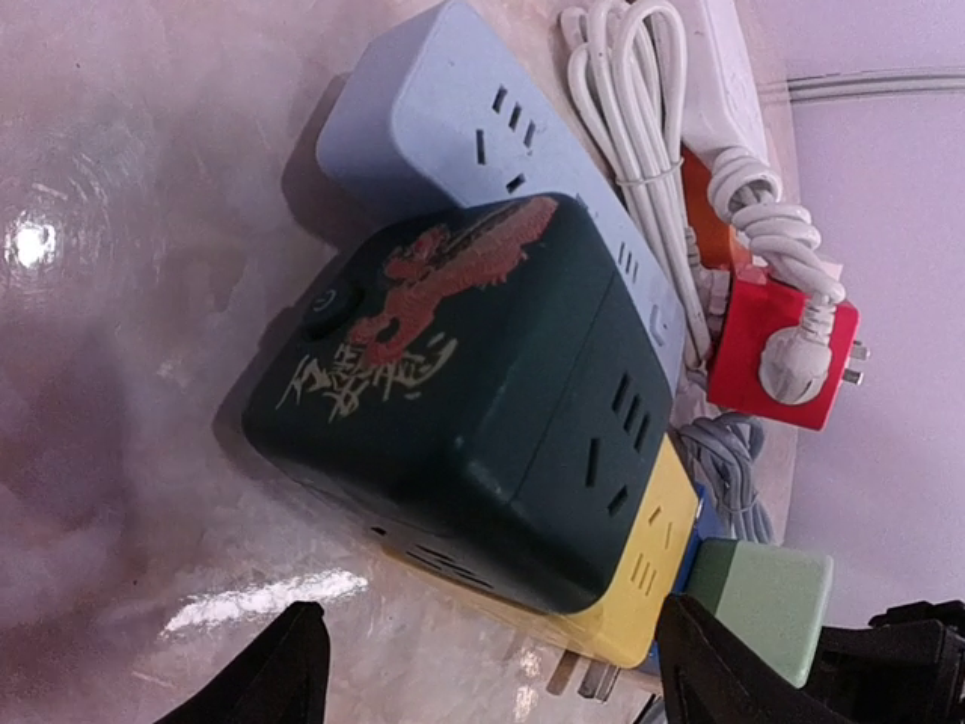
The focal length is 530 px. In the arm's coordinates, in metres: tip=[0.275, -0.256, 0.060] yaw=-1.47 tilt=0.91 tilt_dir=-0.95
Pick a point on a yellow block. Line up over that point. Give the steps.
Yellow block: pixel (614, 629)
Where the gripper would land: (339, 555)
Gap right in the image ≈ 0.035 m
Gap up in the image ≈ -0.016 m
Image right, in the arm's axes = (cos(yaw), sin(yaw)) = (cos(-1.47), sin(-1.47)) = (0.101, -0.995)
Image up, in the arm's axes = (-sin(yaw), cos(yaw)) = (0.995, 0.101)
Move = gap right × image right + gap up × image up = 0.035 × (0.101, -0.995) + (-0.016) × (0.995, 0.101) = (-0.012, -0.036) m
New position = tip + move = (0.275, -0.256) + (-0.012, -0.036) = (0.263, -0.292) m
Length of the move = √((-0.012)² + (-0.036)²) = 0.038 m
Lined up already (within 0.02 m)? 0.038 ≥ 0.02, so no
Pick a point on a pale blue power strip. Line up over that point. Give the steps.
Pale blue power strip: pixel (441, 121)
Where the gripper would land: (339, 555)
Gap right in the image ≈ 0.000 m
Gap up in the image ≈ 0.098 m
Image right, in the arm's axes = (cos(yaw), sin(yaw)) = (cos(-1.47), sin(-1.47)) = (0.101, -0.995)
Image up, in the arm's axes = (-sin(yaw), cos(yaw)) = (0.995, 0.101)
Move = gap right × image right + gap up × image up = 0.000 × (0.101, -0.995) + 0.098 × (0.995, 0.101) = (0.098, 0.010) m
New position = tip + move = (0.275, -0.256) + (0.098, 0.010) = (0.373, -0.246) m
Length of the move = √(0.098² + 0.010²) = 0.099 m
Lined up already (within 0.02 m)? 0.099 ≥ 0.02, so no
